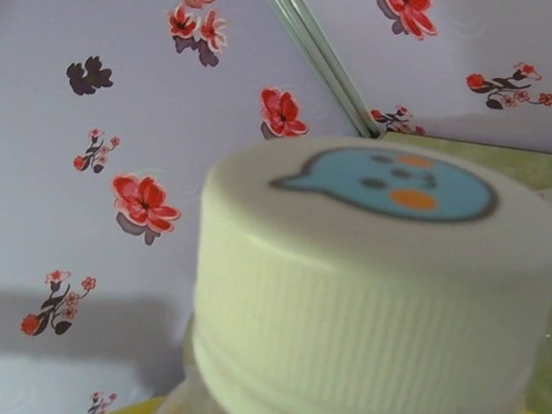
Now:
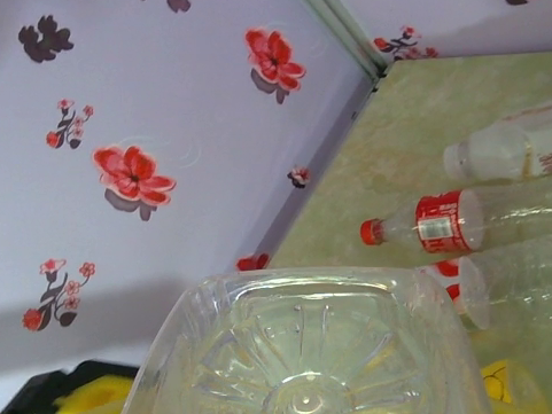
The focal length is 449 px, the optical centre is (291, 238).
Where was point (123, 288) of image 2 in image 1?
[118, 304]
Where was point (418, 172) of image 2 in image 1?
hidden
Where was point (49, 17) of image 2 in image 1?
[96, 58]
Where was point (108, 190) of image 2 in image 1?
[120, 214]
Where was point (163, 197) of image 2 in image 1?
[168, 225]
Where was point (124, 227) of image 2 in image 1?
[128, 248]
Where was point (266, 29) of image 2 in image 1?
[280, 89]
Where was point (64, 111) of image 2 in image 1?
[94, 139]
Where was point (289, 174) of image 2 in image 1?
hidden
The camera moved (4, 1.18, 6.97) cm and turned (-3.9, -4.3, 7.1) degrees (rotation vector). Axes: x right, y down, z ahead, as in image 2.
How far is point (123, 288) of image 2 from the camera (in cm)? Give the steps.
Same point in image 1: (118, 304)
Lens distortion: small
Corrected for the turn = (118, 304) rotated by (3.9, 4.3, -7.1) degrees = (164, 290)
Disparity in x = 164 - 123 = 41 px
Pixels from centre = 164 - 291 = -127 px
Depth = (focal length · move right - pixels from centre · move ahead) / disparity = (449 · 4 - (-127) · 6.97) / 41 = (1796 - (-885.19)) / 41 = 2681.19 / 41 = 65.4 cm
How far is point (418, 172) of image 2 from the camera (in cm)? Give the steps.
Same point in image 1: hidden, so can't triangulate
Depth ≈ 56.9 cm
